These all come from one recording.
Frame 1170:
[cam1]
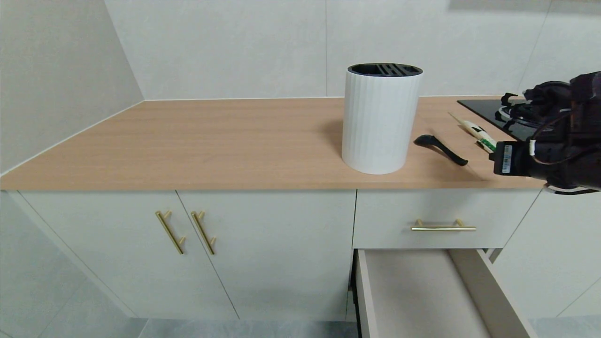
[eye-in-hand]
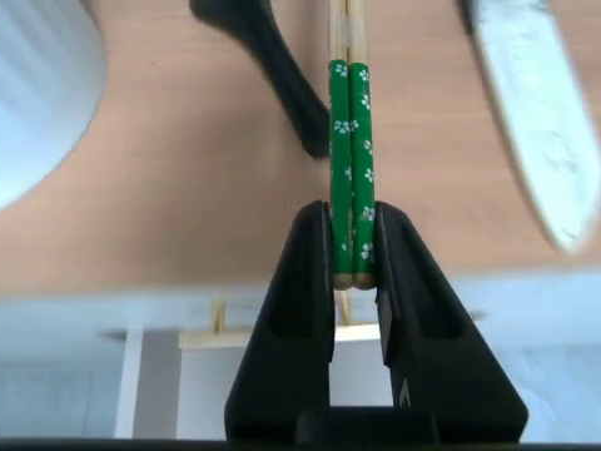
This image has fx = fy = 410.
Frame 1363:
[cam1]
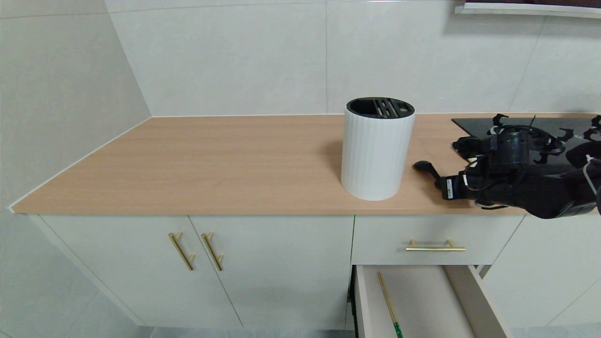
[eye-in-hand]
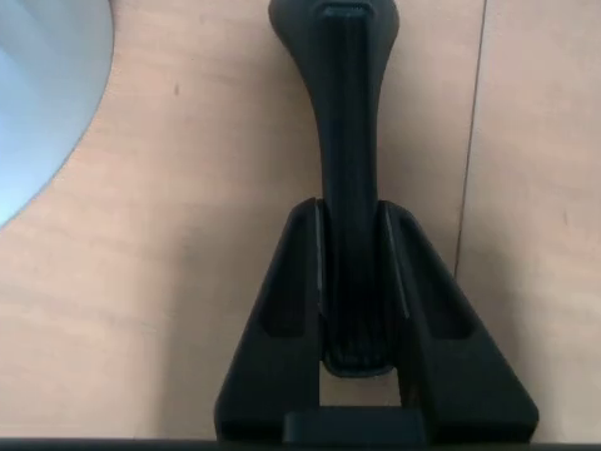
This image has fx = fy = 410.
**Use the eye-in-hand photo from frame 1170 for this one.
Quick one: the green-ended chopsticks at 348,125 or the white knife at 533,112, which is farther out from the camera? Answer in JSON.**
{"value": "white knife"}

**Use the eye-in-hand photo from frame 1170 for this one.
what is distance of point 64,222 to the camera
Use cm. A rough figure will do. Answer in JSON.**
{"value_cm": 22}

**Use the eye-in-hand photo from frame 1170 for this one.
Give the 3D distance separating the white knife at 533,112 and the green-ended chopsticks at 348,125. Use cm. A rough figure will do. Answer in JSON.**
{"value_cm": 15}

